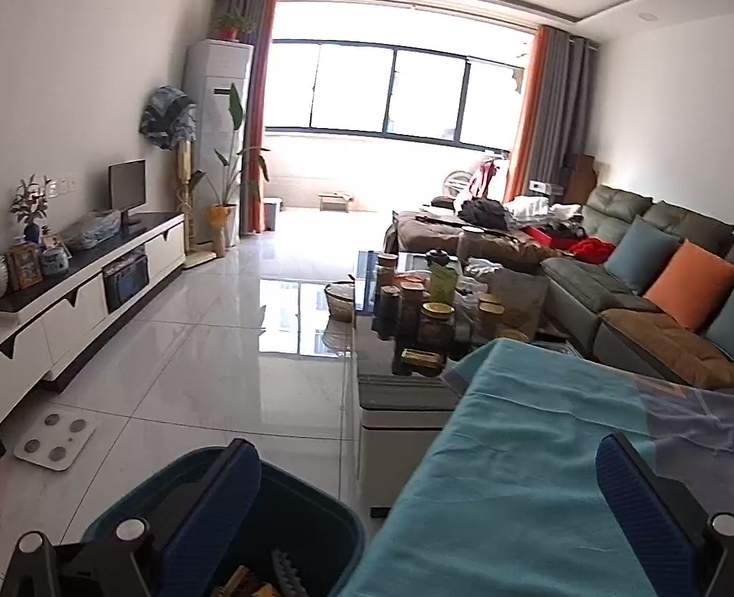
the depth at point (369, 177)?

about 200.9 inches

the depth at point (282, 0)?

about 124.2 inches

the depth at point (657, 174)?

about 94.8 inches

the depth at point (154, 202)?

about 112.5 inches

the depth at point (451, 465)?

about 11.6 inches

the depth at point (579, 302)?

about 74.3 inches

